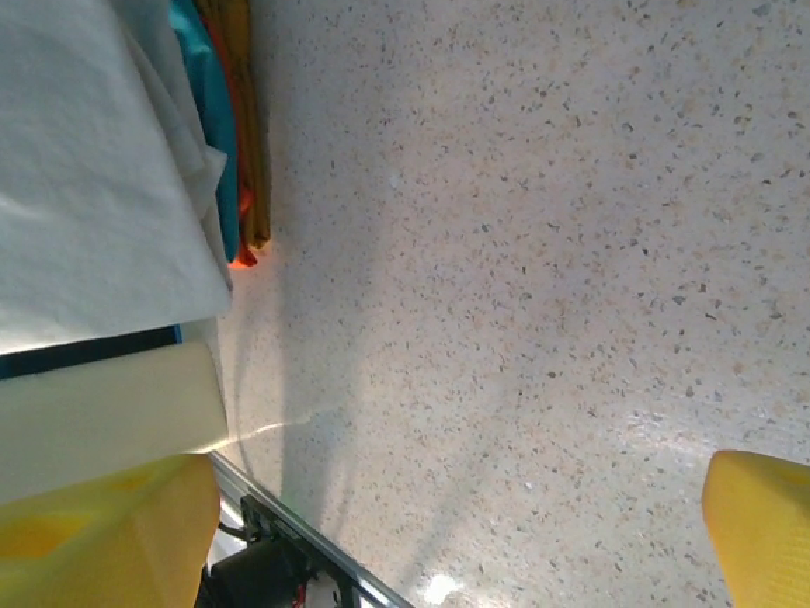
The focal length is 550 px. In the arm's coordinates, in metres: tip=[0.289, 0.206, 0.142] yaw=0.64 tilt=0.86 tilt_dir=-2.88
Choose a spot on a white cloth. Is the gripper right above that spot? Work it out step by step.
White cloth: at (107, 172)
Where the gripper would land: (748, 330)
Error right in the picture ~ -0.291 m
Error up in the picture ~ 0.057 m
Picture right, in the arm's axes = (cos(yaw), sin(yaw)) = (cos(0.64), sin(0.64)) = (0.802, 0.597)
Picture up, in the arm's axes = (-sin(yaw), cos(yaw)) = (-0.597, 0.802)
Move = error right * picture right + error up * picture up = -0.291 * (0.802, 0.597) + 0.057 * (-0.597, 0.802) = (-0.267, -0.128) m
New position = tip + move = (0.289, 0.206) + (-0.267, -0.128) = (0.022, 0.078) m
Distance to move = sqrt((-0.267)**2 + (-0.128)**2) = 0.296 m
Lined up (within 0.02 m)? 0.296 >= 0.02, so no
